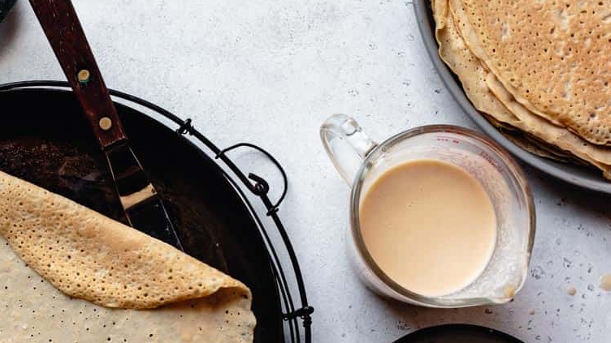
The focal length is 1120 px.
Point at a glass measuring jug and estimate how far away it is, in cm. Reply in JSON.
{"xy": [444, 152], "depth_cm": 55.8}
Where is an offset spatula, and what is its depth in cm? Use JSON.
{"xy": [93, 99], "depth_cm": 54.6}
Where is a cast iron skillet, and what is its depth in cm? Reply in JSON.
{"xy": [79, 177], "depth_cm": 57.6}
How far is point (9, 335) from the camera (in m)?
0.565
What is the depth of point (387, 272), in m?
0.552
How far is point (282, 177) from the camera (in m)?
0.588
